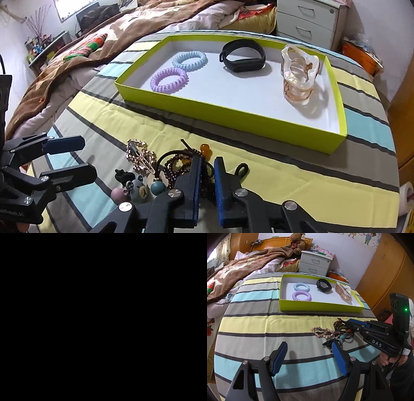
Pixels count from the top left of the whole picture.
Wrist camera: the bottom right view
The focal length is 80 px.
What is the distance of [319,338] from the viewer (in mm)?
161

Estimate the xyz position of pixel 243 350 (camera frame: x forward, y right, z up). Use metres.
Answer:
(0.105, -0.123, -0.053)

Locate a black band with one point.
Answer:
[324, 285]

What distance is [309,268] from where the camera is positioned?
2.871ft

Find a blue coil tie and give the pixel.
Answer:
(301, 286)

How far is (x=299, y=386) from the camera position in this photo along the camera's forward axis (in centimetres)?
9.8

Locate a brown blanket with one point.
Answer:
(239,269)

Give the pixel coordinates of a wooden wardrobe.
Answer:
(388, 272)

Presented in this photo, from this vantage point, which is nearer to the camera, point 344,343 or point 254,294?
point 344,343

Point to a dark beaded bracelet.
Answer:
(343, 328)

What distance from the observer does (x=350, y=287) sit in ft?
1.307

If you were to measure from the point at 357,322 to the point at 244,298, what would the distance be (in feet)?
1.053

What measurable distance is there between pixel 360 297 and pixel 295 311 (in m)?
0.374

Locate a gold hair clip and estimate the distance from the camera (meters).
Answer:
(322, 332), 0.170 meters

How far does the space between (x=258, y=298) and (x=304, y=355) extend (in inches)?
7.52

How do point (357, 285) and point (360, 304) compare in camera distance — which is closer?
point (360, 304)

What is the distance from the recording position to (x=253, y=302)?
171 millimetres

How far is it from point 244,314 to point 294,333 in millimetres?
134

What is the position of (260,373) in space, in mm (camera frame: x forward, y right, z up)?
(50, -44, -47)

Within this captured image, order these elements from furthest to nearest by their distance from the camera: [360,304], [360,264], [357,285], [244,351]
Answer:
[357,285], [360,264], [360,304], [244,351]

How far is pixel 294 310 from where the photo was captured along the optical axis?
18.6cm

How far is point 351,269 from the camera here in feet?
3.403

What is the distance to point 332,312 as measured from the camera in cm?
21.6
